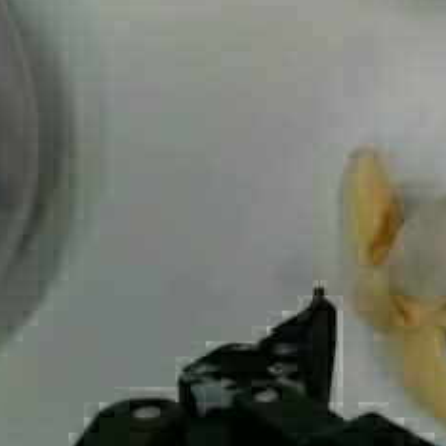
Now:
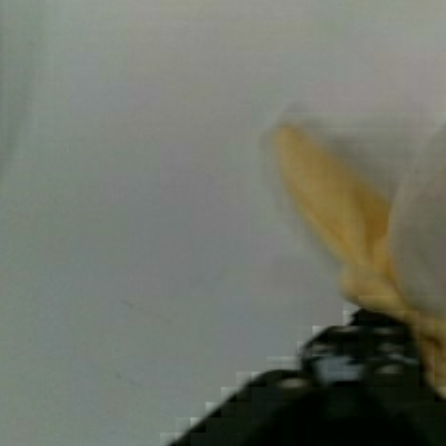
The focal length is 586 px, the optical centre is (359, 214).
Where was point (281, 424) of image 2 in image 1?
on the gripper
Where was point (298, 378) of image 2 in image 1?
on the gripper
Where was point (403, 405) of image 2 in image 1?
on the gripper
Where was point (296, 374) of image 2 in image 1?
on the gripper
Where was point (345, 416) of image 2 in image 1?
on the gripper
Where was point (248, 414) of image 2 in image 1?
on the gripper
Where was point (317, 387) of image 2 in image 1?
on the gripper
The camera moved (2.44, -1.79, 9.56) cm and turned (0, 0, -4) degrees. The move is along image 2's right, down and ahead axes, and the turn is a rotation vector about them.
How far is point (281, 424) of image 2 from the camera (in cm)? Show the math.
Match in image 1: it moves with the camera, so can't triangulate
Depth by eye ≈ 9.2 cm
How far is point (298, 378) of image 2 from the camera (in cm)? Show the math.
Match in image 1: it moves with the camera, so can't triangulate
Depth by eye ≈ 10.5 cm
